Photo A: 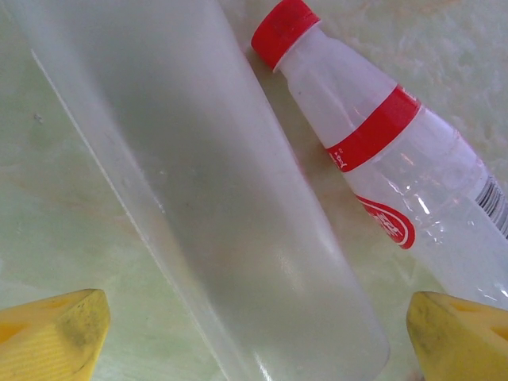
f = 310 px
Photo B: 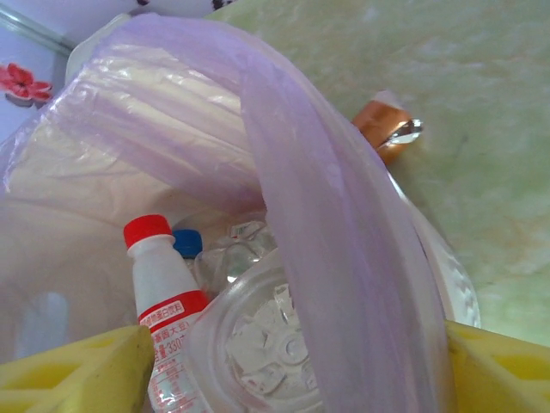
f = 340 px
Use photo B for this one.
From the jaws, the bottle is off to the left as seen in the photo.
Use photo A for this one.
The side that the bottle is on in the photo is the right.
